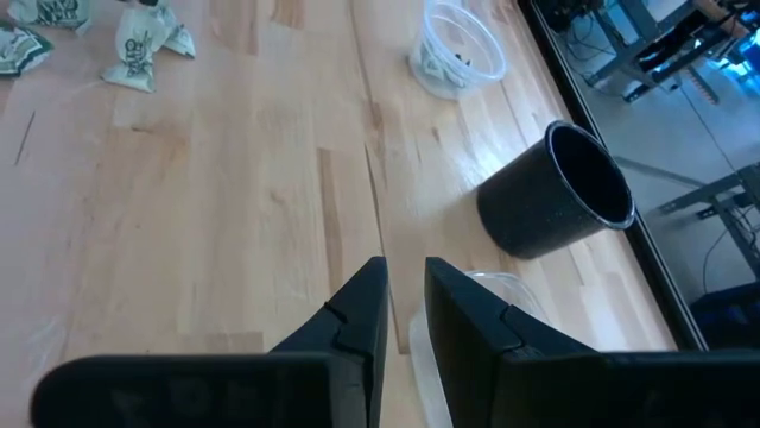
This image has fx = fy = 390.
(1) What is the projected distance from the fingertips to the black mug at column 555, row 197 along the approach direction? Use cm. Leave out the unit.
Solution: 18.1
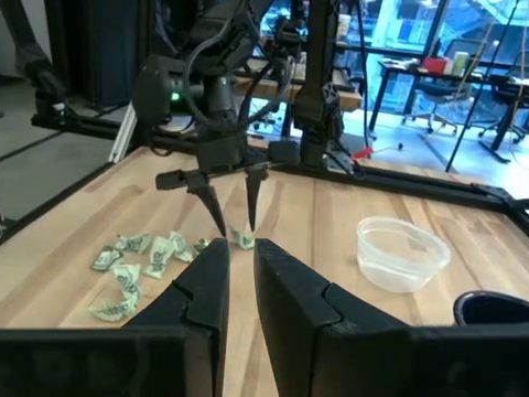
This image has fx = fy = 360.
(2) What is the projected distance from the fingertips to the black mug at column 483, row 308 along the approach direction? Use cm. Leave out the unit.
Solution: 14.8
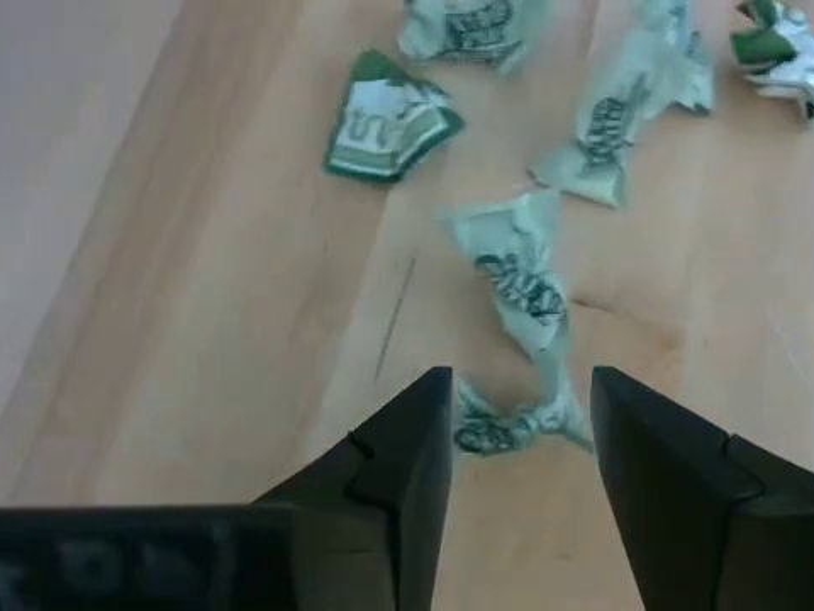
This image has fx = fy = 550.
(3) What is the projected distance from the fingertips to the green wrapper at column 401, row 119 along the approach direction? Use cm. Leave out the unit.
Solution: 5.8
